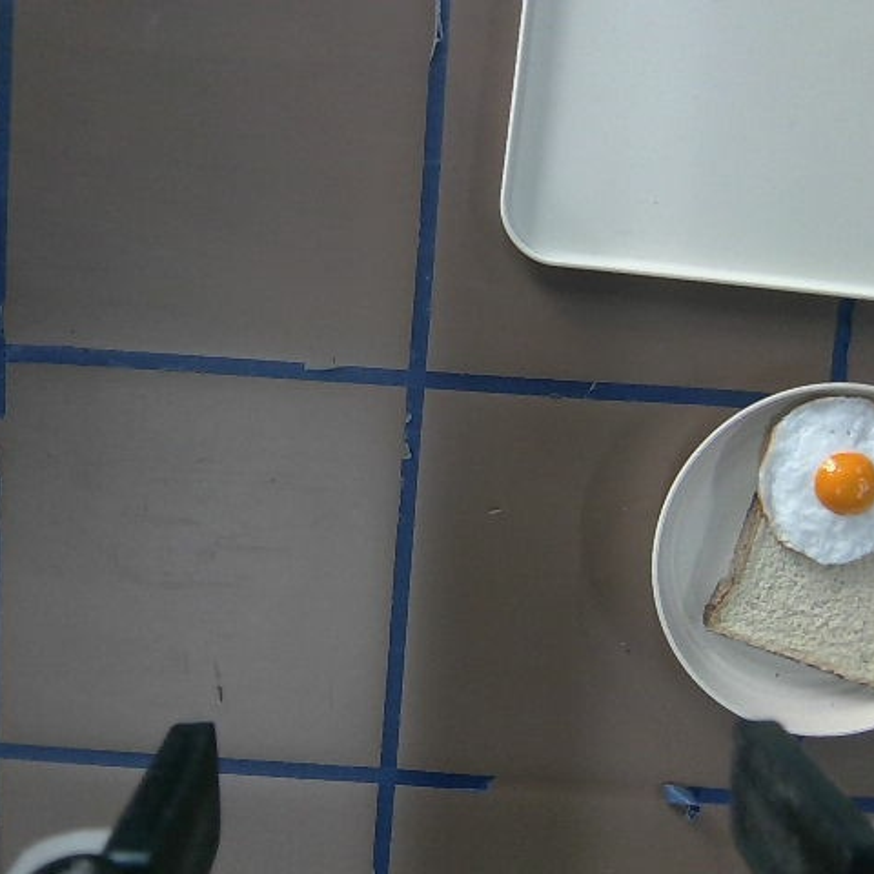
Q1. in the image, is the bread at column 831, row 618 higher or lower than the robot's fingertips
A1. Higher

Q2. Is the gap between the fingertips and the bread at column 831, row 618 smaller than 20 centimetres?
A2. No

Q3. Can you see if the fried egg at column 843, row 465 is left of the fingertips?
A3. No

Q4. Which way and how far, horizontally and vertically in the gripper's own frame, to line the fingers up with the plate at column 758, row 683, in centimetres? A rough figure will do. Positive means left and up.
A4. [-19, -12]

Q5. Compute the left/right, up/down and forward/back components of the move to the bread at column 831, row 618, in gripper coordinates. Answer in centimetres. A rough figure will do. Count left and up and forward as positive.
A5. [-23, -8, 31]

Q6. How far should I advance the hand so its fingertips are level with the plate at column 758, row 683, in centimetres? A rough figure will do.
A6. 31

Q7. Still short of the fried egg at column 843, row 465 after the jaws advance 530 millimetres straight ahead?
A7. No

